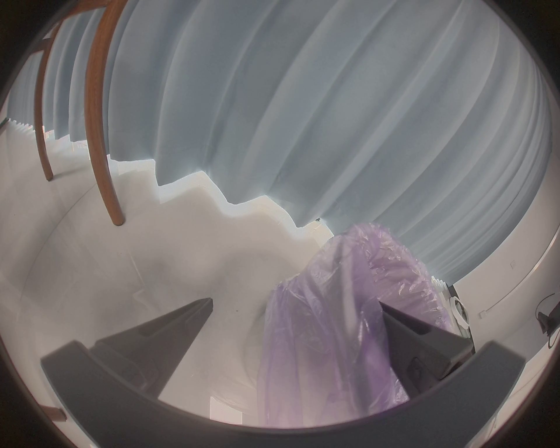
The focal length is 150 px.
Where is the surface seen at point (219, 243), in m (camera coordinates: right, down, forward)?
(-0.130, 0.043, 0.315)

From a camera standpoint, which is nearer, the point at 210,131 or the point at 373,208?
the point at 210,131

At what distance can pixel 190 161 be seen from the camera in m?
0.334

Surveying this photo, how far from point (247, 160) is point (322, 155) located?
0.566 feet

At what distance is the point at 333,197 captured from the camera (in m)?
0.412

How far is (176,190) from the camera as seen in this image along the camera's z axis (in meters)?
0.343

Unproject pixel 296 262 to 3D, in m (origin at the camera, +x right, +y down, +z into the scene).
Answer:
(0.042, 0.098, 0.382)

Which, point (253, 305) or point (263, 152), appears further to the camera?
point (263, 152)

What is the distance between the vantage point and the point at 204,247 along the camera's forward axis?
0.291 m

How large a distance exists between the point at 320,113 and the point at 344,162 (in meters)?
0.126

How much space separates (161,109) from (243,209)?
11.86 inches

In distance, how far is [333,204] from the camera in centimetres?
47.0

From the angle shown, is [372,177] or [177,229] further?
[372,177]

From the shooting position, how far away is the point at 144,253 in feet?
0.719

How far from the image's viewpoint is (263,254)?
352mm

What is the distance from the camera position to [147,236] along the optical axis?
0.241m

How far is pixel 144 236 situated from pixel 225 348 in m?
0.253

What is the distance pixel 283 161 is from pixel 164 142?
279 millimetres

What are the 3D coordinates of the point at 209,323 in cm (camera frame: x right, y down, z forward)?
(-11.5, 16.4, 20.8)

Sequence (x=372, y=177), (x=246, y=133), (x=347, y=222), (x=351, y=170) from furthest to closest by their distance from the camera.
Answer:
(x=347, y=222)
(x=372, y=177)
(x=351, y=170)
(x=246, y=133)

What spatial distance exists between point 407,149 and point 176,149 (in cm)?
55.3

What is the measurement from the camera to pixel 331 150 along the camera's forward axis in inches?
12.42

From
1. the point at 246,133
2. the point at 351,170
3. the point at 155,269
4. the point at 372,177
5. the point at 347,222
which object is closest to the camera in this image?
the point at 155,269
